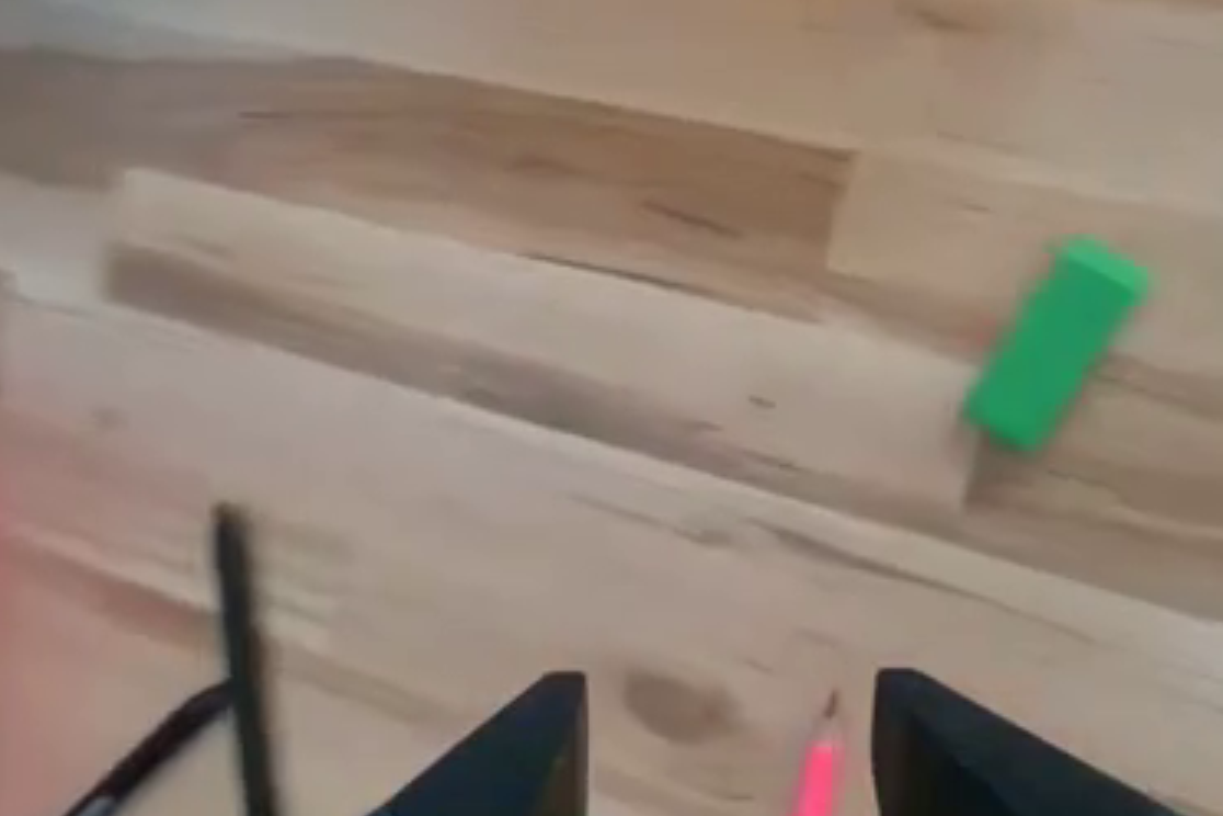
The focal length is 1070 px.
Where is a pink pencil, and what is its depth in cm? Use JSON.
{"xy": [823, 761], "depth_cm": 27.8}
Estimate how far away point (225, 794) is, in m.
0.35
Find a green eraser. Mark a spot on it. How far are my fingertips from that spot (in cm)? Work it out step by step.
Where the fingertips would meet: at (748, 711), depth ≈ 10.9 cm
Green eraser: at (1093, 287), depth ≈ 24.5 cm
Ahead = object depth - fingertip depth = 24.5 - 10.9 = 13.6 cm
Right of the fingertips ≈ 9.3 cm
Down from the fingertips ≈ -7.4 cm
Total distance = sqrt(ahead^2 + right^2 + down^2) = sqrt(13.6^2 + 9.3^2 + (-7.4)^2) = 18.1 cm
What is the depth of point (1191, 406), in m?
0.25
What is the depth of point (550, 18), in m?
0.29
